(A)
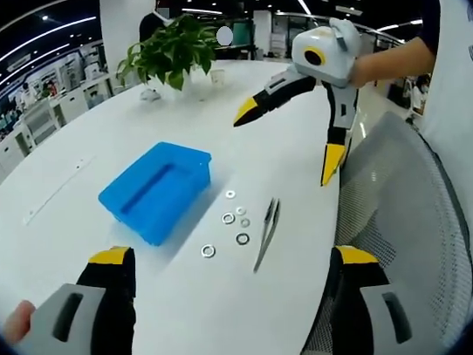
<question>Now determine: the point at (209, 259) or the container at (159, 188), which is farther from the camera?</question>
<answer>the container at (159, 188)</answer>
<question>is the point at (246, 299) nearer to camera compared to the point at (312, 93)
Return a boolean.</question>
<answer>true</answer>
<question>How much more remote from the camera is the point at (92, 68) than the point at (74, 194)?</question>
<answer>approx. 73 inches</answer>
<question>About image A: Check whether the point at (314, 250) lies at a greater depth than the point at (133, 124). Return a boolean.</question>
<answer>false</answer>
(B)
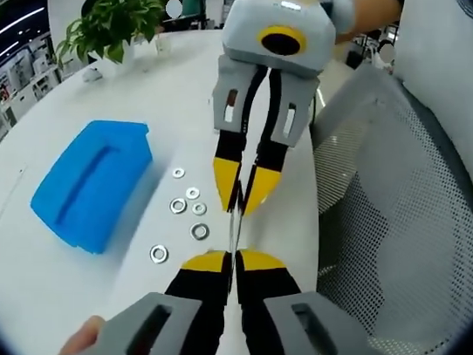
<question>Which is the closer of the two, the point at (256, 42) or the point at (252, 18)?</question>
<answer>the point at (252, 18)</answer>
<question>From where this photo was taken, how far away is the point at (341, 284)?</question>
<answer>approx. 6 inches</answer>
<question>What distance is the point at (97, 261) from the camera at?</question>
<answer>approx. 6 inches</answer>
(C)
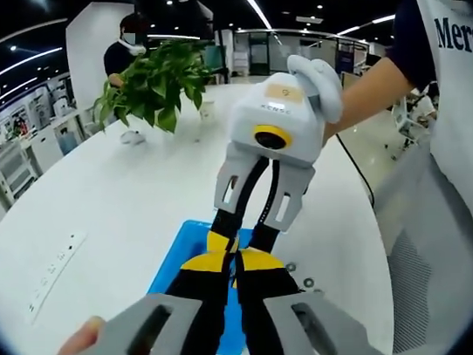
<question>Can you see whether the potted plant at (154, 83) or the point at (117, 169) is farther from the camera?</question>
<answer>the point at (117, 169)</answer>
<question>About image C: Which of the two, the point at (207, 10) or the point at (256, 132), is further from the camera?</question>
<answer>the point at (207, 10)</answer>
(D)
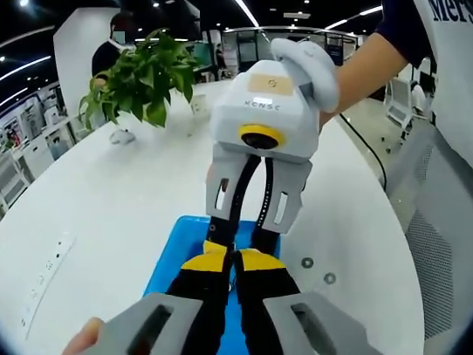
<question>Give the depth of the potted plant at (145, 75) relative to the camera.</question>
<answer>approx. 14 inches</answer>
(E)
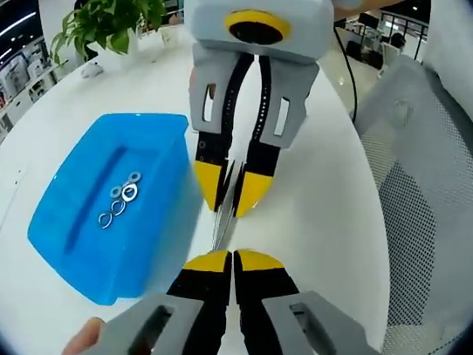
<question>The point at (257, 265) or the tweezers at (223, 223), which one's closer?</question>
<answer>the point at (257, 265)</answer>
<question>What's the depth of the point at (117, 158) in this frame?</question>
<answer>approx. 8 inches</answer>
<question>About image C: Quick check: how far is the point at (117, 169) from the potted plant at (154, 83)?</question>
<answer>approx. 11 inches</answer>
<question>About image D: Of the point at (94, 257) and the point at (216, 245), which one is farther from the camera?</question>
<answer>the point at (94, 257)</answer>
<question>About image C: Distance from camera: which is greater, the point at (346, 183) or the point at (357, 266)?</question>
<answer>the point at (346, 183)</answer>
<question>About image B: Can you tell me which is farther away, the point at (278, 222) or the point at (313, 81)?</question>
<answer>the point at (278, 222)</answer>
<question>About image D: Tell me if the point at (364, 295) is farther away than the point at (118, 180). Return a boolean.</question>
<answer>false</answer>
